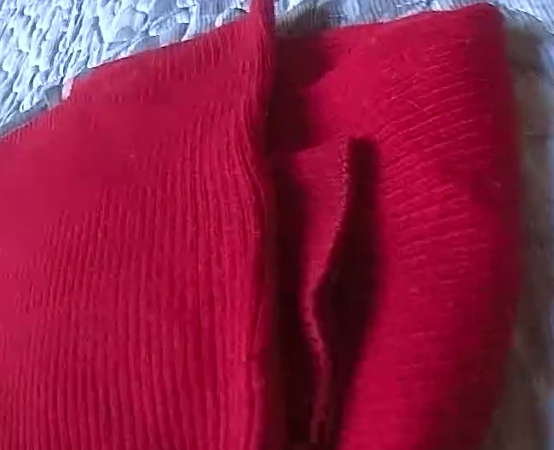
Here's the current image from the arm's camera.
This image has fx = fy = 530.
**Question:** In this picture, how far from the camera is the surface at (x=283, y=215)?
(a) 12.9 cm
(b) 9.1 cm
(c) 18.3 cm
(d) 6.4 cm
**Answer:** a

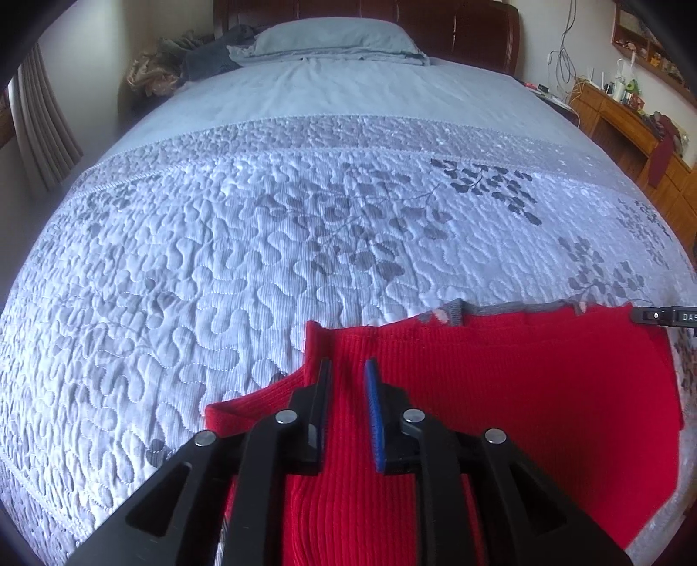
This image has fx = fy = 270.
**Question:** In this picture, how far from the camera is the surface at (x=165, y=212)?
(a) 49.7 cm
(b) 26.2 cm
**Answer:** b

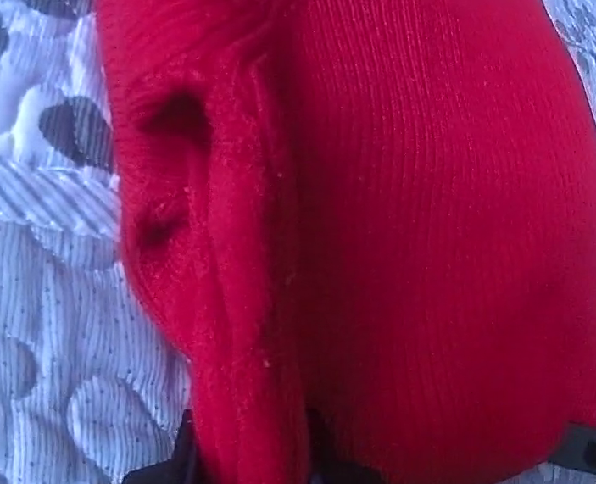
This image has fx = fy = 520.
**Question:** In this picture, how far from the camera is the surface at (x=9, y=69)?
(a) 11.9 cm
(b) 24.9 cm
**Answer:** a

